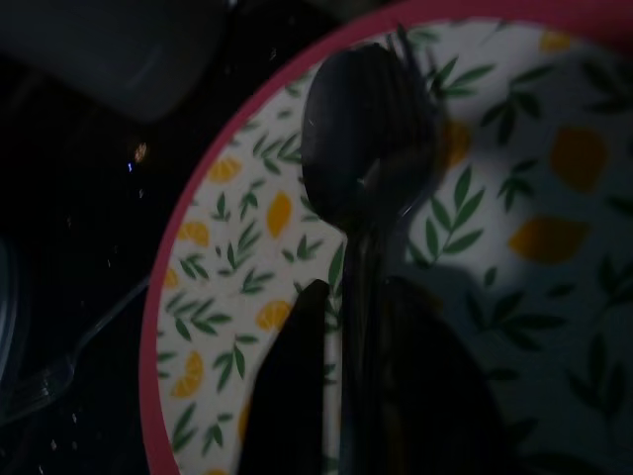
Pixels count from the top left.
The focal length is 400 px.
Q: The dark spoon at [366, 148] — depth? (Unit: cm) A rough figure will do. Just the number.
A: 11
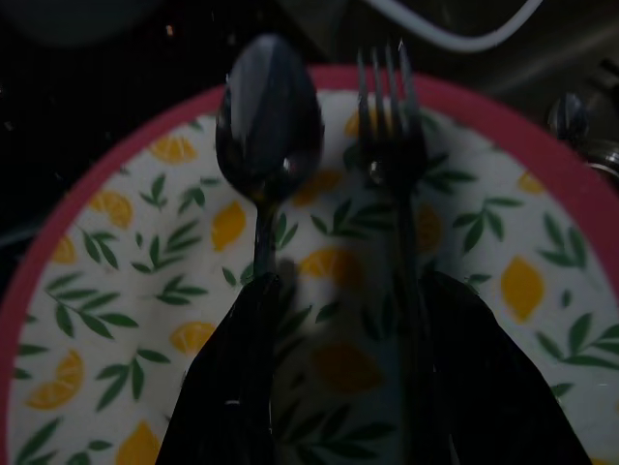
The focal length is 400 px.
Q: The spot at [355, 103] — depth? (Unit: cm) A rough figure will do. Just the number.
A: 16
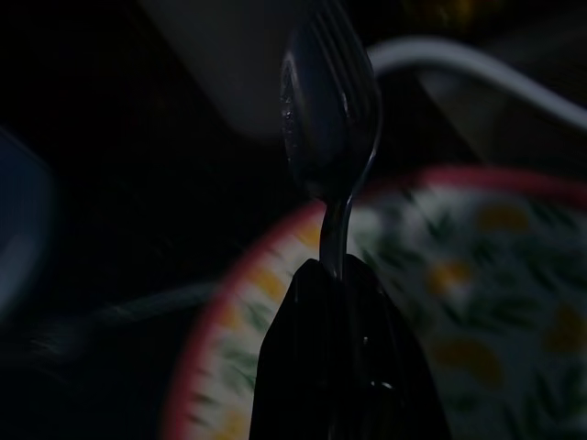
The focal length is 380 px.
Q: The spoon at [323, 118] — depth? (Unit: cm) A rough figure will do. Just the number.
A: 11
